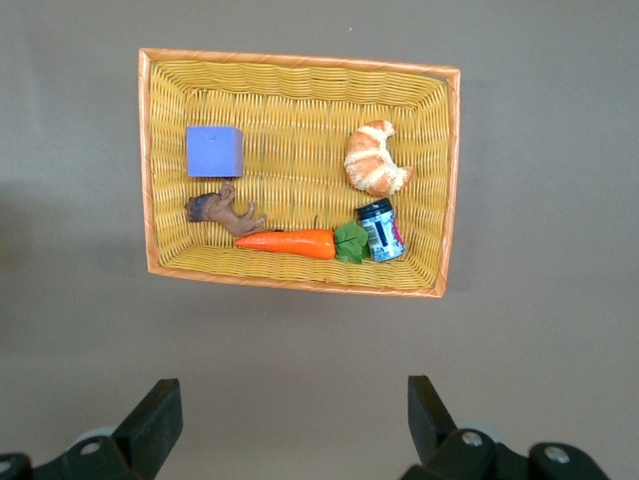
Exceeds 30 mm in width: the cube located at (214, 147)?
Yep.
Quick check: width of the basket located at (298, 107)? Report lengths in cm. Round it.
39 cm.
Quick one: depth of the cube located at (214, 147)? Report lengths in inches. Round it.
19 in.
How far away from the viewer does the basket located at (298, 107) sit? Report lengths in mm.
532 mm.
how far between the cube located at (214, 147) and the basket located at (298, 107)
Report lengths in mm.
130 mm.
